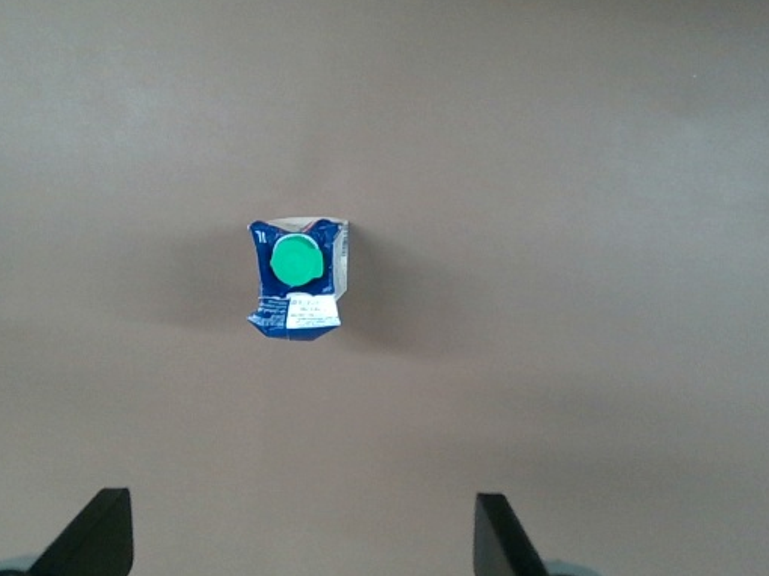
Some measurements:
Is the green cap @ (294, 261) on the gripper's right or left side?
left
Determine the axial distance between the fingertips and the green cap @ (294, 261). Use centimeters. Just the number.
22.6
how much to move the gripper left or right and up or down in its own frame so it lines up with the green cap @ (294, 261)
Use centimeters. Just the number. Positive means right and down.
[-2.1, -5.6]
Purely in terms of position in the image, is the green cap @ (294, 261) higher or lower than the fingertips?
higher
